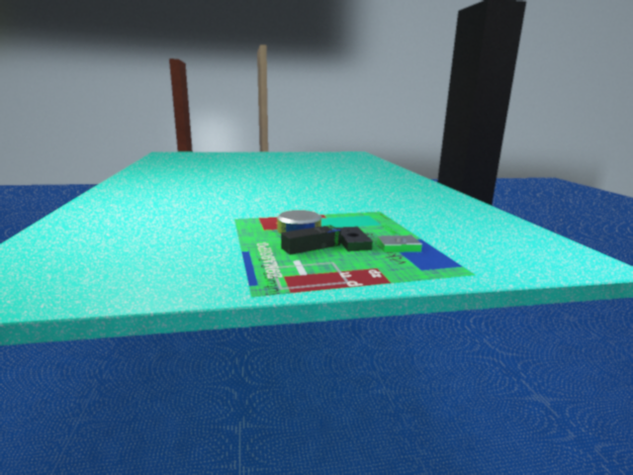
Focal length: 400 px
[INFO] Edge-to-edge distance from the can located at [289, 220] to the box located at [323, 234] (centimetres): 2.4
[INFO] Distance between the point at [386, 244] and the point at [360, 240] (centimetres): 4.4
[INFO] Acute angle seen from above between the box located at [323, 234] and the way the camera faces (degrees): 59
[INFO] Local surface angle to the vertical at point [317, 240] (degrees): 0
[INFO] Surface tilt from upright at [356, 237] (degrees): 87
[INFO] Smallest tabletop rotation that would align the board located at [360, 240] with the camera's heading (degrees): 12
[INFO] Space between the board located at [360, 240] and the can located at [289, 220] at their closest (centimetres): 2.9
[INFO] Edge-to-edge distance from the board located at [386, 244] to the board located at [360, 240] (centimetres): 1.8
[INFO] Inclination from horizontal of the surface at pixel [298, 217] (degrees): 2
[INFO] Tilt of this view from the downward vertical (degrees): 71
